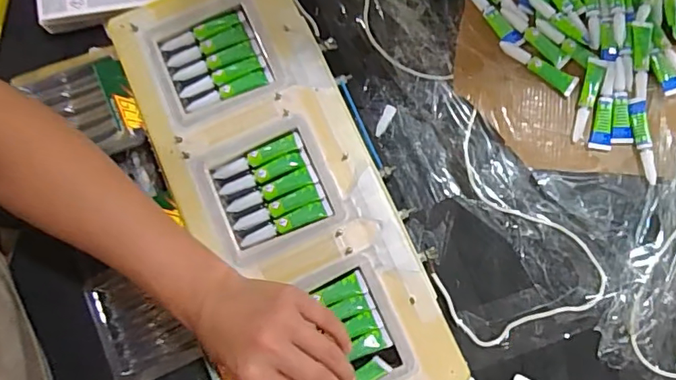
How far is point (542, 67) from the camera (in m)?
0.503
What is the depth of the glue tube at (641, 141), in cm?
49.8
